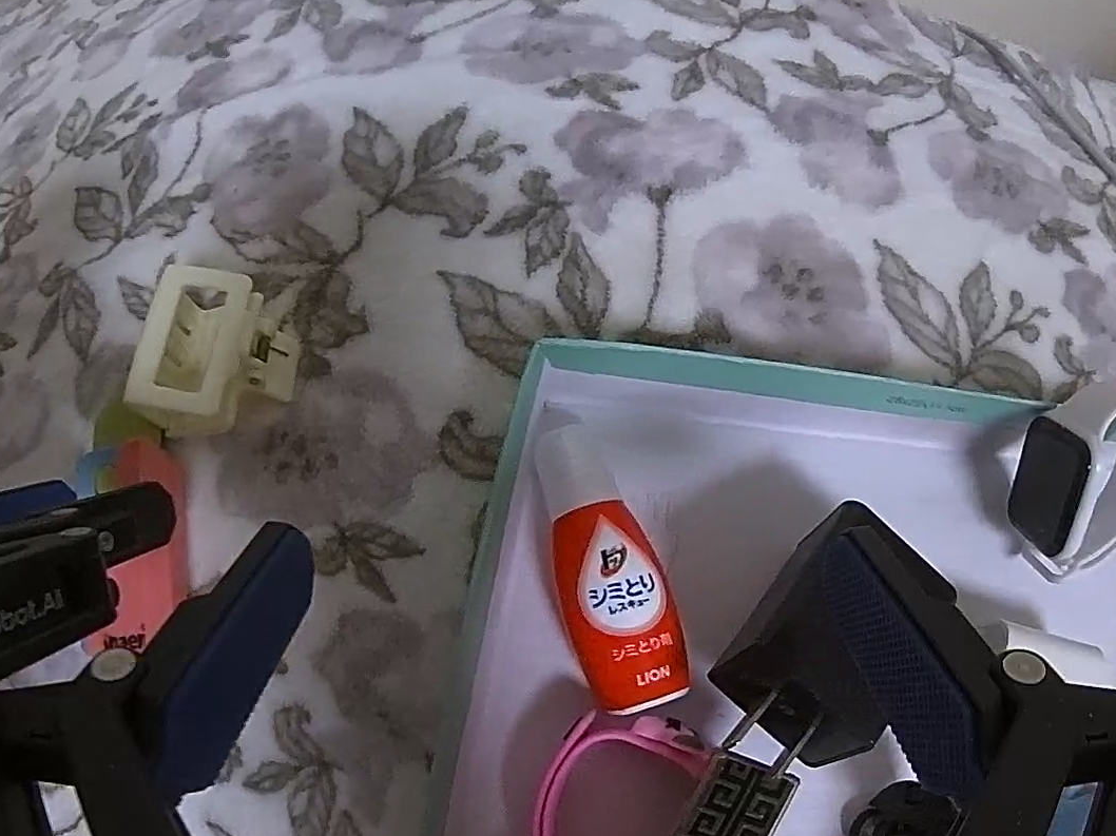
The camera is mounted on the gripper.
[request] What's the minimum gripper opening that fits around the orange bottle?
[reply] 26 millimeters wide.
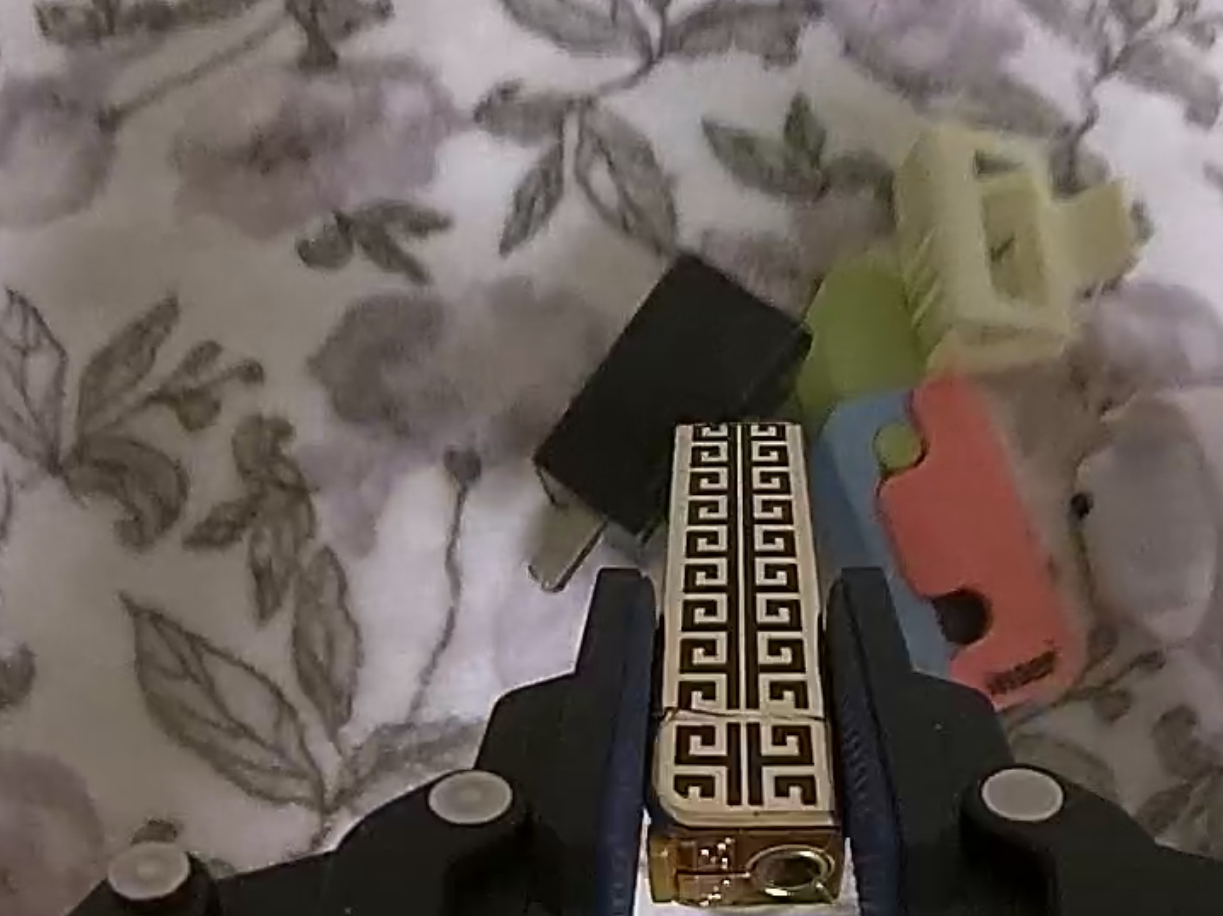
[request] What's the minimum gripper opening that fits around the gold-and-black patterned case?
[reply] 16 millimeters wide.
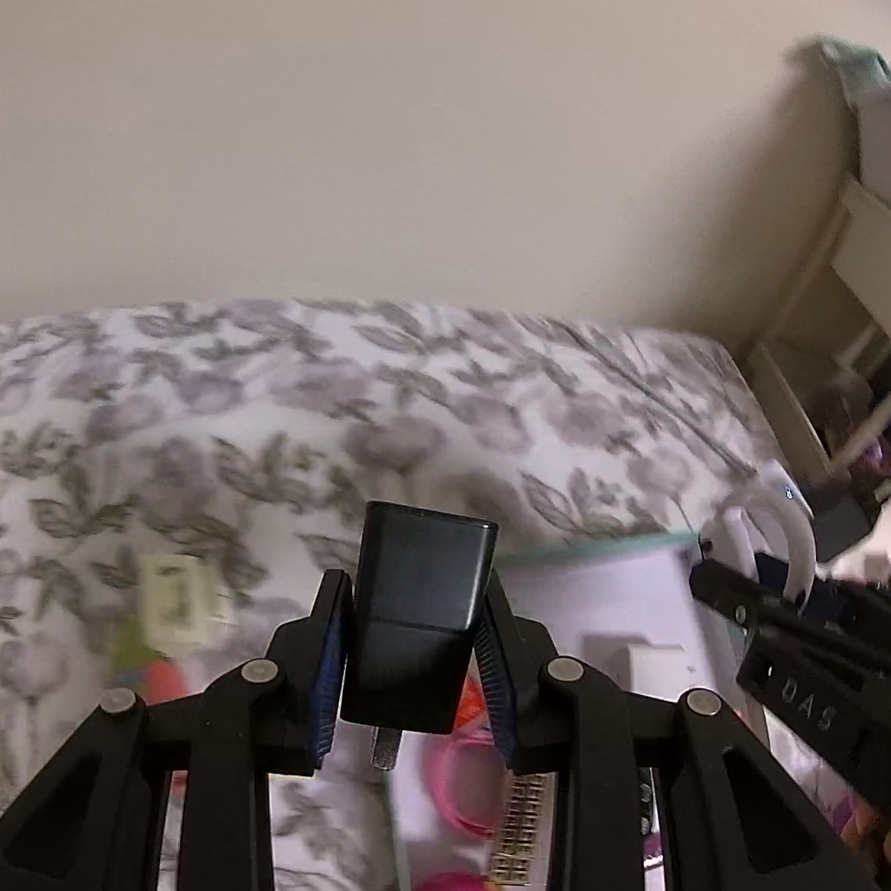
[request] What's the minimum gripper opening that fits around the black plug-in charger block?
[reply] 27 millimeters wide.
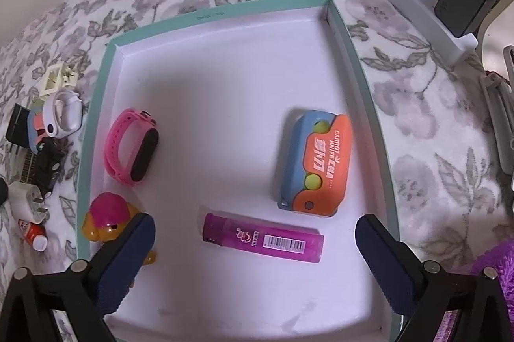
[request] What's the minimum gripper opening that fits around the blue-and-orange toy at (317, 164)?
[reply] 40 millimeters wide.
